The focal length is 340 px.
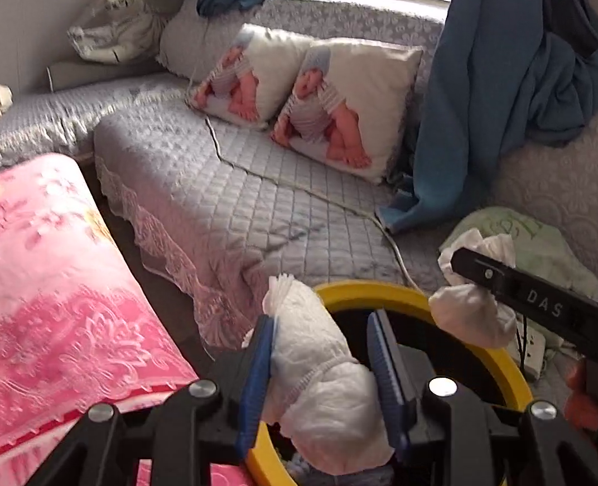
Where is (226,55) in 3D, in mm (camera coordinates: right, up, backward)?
(-277, 691, -1119)

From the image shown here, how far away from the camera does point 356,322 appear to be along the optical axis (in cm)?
34.1

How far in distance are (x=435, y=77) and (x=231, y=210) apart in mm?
587

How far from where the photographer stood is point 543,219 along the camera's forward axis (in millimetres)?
691

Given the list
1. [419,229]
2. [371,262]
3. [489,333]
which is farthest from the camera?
[419,229]

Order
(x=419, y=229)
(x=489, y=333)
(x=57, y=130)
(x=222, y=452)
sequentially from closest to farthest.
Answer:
1. (x=222, y=452)
2. (x=489, y=333)
3. (x=419, y=229)
4. (x=57, y=130)

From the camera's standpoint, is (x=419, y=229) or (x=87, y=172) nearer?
(x=419, y=229)

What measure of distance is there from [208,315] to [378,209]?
0.41 m

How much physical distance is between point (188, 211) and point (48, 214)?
0.31 metres

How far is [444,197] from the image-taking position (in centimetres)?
64.9

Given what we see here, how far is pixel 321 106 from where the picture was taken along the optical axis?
0.88m

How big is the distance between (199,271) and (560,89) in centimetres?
91.2

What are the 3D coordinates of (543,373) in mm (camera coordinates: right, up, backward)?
(362, -197, -390)

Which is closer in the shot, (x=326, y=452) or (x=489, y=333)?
(x=326, y=452)

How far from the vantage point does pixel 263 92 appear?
3.379 ft

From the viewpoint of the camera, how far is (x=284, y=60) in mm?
1014

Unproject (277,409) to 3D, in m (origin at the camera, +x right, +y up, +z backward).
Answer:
(-0.008, -0.056, -0.105)

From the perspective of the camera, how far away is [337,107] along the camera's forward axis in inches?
33.45

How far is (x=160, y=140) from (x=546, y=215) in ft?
3.37

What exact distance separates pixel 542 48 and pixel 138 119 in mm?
1218

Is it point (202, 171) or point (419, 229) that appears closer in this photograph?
point (419, 229)

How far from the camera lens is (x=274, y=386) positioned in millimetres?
107

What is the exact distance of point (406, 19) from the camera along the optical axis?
882mm
